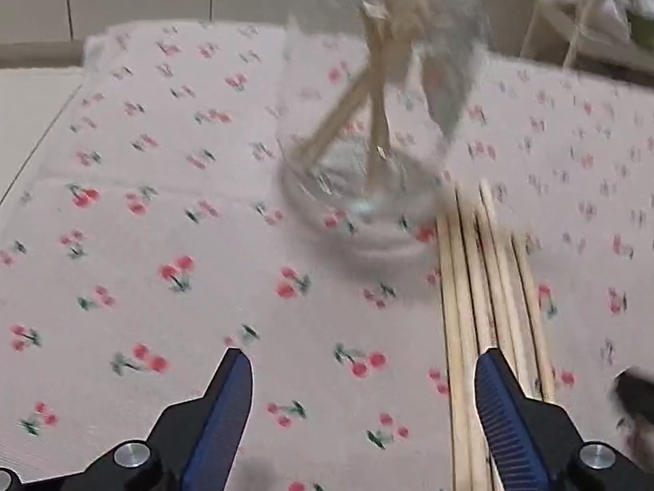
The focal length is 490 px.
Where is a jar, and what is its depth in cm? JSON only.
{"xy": [365, 163], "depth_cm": 21.3}
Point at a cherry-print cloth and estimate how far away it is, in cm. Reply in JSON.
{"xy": [157, 246], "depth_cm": 19.3}
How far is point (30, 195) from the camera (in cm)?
19.5
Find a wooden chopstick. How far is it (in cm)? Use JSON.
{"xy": [463, 488], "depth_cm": 14.6}
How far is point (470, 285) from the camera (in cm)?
21.2
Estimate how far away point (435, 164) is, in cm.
22.4
